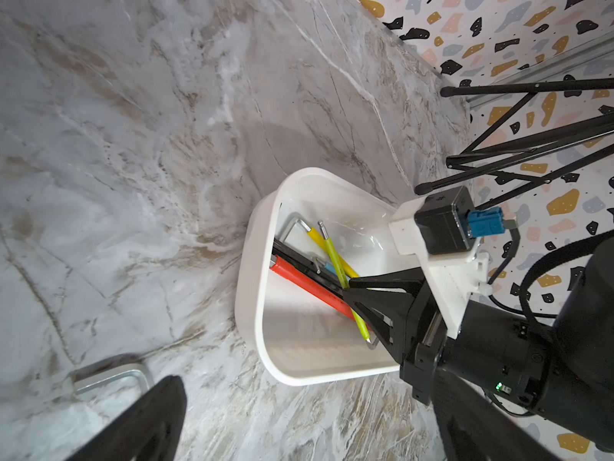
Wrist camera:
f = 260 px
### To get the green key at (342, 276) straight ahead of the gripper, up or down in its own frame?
down

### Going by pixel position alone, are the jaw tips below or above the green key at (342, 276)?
below

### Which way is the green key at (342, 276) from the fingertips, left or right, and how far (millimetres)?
right by 38mm

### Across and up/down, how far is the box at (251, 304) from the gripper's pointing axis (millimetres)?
left by 40mm, down by 31mm

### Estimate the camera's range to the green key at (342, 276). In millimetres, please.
288mm

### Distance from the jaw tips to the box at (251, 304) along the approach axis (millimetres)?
79mm

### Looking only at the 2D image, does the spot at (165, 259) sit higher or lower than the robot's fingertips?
higher

